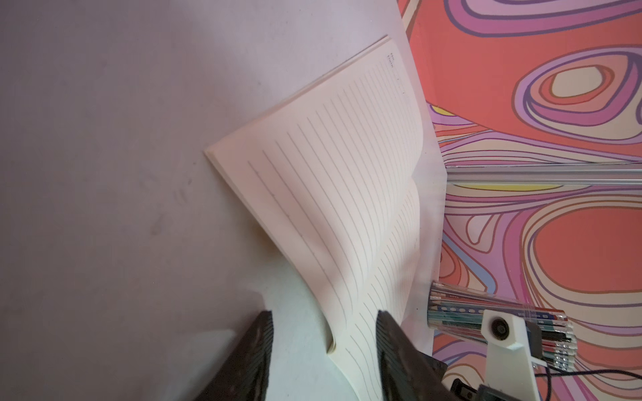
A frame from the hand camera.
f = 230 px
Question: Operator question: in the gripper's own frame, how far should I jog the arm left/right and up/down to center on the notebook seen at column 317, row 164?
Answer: Left 0.3cm; up 4.9cm.

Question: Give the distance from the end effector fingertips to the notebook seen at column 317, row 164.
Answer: Approximately 7.0cm.

